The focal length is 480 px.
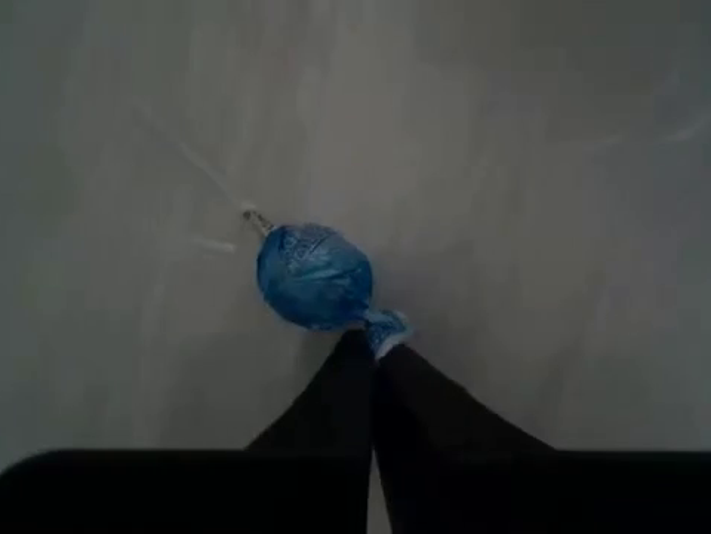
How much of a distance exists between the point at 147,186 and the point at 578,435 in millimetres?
121

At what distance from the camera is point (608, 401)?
113 millimetres

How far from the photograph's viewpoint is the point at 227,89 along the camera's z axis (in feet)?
0.403

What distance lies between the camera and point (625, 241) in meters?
0.115

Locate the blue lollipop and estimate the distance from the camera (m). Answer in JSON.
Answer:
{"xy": [314, 278], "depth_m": 0.101}

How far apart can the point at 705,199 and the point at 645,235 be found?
0.016 m

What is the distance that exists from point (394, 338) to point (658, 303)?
0.062m

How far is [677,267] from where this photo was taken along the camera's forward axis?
0.375 feet

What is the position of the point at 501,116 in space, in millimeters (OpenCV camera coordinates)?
(35, -36, 119)

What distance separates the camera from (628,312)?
11.4 centimetres

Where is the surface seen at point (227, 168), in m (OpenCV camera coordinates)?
(-0.033, -0.025, 0.121)

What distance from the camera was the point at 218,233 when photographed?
120 mm

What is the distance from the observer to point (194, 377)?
0.117 meters

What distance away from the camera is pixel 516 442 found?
0.062 meters

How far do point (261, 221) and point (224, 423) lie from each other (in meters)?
0.050
